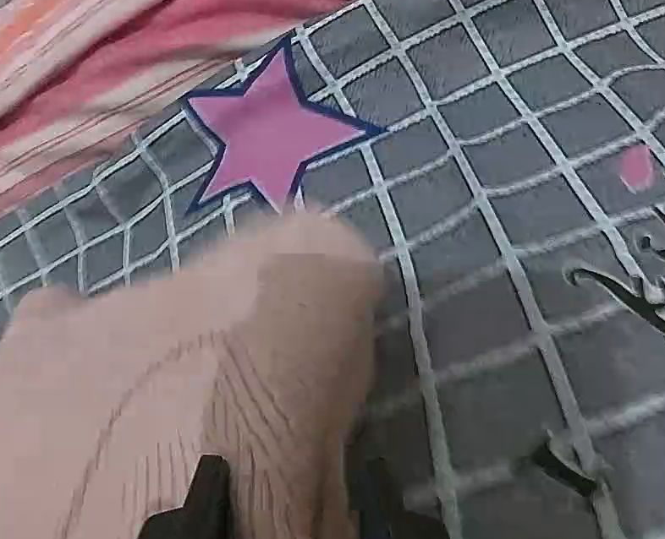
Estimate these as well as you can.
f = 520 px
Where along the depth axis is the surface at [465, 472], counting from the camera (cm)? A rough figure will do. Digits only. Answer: 14
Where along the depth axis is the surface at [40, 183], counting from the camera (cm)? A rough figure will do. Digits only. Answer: 36
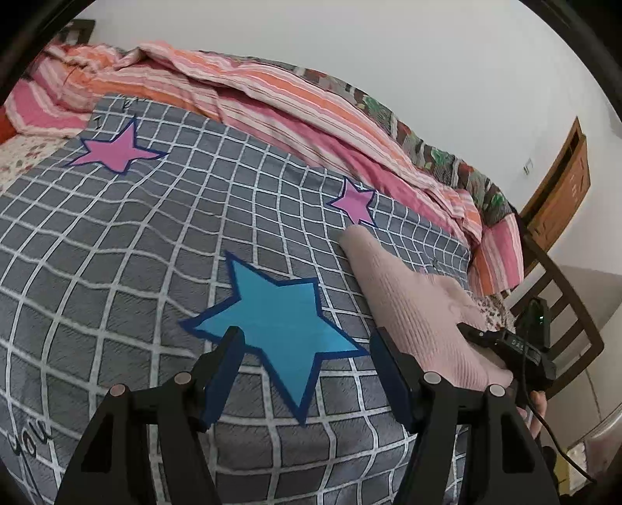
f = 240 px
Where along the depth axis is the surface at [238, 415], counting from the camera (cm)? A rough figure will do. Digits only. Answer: 13
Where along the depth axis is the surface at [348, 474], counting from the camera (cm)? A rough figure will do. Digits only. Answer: 14
